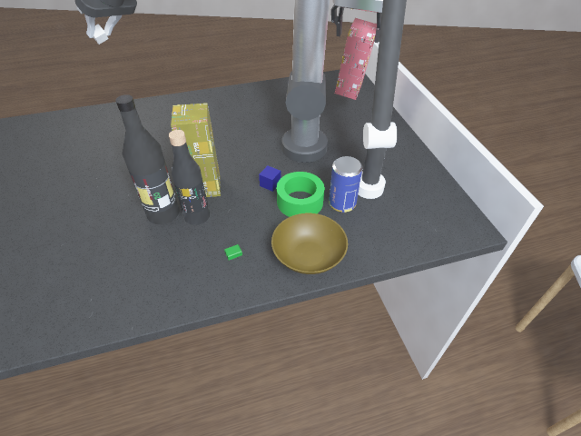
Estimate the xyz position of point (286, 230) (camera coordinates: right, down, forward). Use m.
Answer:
(-0.009, 0.027, 0.872)

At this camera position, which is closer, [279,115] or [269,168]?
[269,168]

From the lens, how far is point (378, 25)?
96.2 cm

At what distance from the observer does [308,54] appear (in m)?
0.873

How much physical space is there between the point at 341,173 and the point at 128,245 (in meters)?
0.494

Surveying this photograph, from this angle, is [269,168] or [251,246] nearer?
[251,246]

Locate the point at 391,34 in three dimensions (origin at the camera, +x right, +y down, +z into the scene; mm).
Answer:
(190, -343, 745)

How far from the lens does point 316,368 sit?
58.75 inches

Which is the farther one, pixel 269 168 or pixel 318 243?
pixel 269 168

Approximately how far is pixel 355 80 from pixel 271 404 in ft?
3.640

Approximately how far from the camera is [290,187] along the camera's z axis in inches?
38.44

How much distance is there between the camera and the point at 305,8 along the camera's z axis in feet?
2.639

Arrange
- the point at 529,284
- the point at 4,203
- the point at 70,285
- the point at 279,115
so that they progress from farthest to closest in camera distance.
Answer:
1. the point at 529,284
2. the point at 279,115
3. the point at 4,203
4. the point at 70,285

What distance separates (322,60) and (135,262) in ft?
1.991

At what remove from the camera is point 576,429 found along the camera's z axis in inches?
53.32

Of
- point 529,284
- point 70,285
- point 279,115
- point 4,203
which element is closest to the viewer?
point 70,285

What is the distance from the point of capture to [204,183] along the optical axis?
0.946 metres

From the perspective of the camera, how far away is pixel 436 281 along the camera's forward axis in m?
1.223

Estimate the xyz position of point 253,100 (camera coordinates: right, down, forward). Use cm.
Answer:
(-11.8, -37.7, 127.7)

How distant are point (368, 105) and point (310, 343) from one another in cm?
91.4

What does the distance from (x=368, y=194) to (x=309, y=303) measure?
0.833 meters

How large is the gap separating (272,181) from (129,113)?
0.362 meters

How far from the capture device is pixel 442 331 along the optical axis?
4.097 feet
